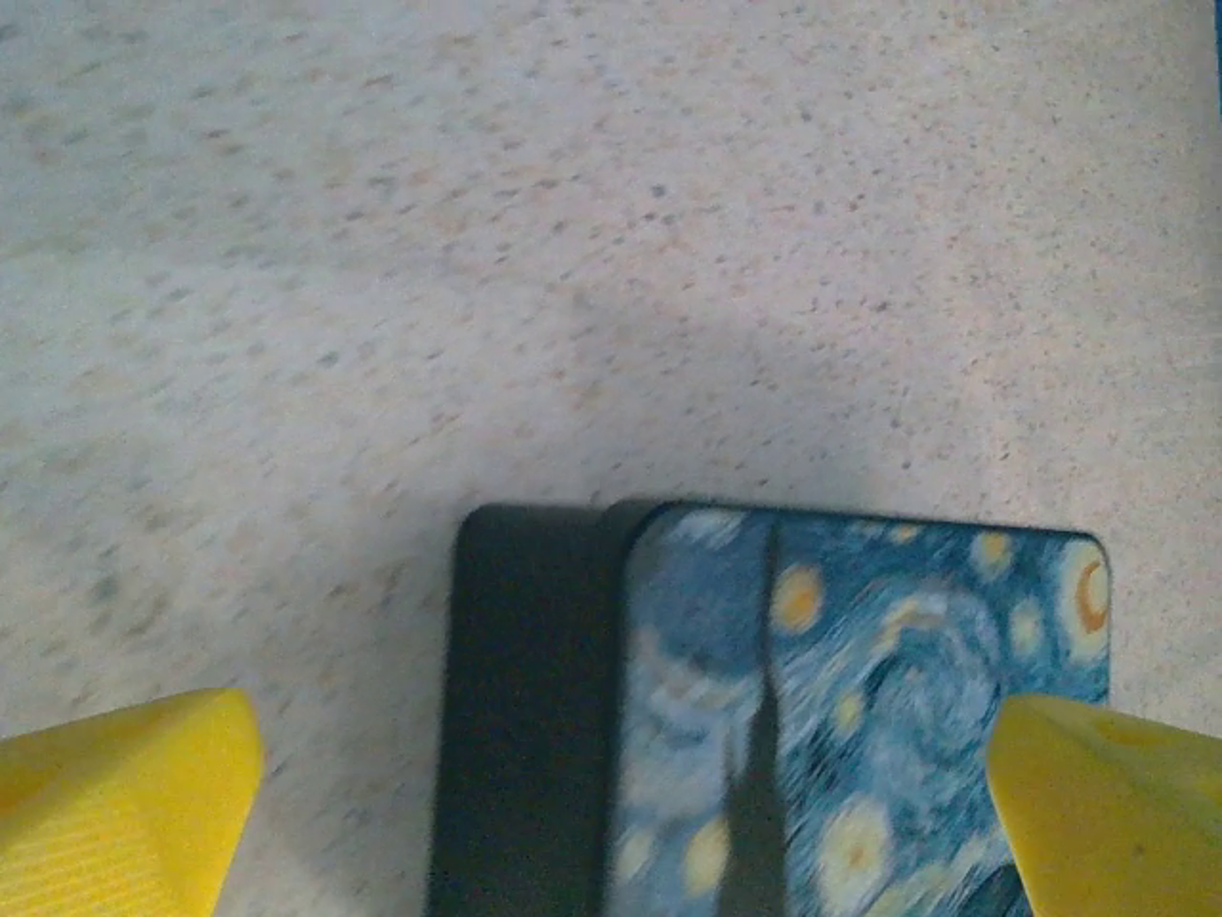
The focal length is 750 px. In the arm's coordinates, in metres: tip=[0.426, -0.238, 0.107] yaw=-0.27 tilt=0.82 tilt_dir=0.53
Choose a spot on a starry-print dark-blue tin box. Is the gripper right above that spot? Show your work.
Starry-print dark-blue tin box: at (718, 711)
Where the gripper would land: (377, 632)
Gap right in the image: about 0.034 m
Gap up in the image: about -0.007 m
Image right, in the arm's axes = (cos(yaw), sin(yaw)) = (cos(-0.27), sin(-0.27)) = (0.964, -0.267)
Image up, in the arm's axes = (-sin(yaw), cos(yaw)) = (0.267, 0.964)
Move = gap right * image right + gap up * image up = 0.034 * (0.964, -0.267) + (-0.007) * (0.267, 0.964) = (0.031, -0.016) m
Target = tip + move = (0.426, -0.238) + (0.031, -0.016) = (0.457, -0.254) m
Length of the move = sqrt(0.031^2 + (-0.016)^2) = 0.035 m
Lined up (within 0.02 m)? 0.035 >= 0.02, so no
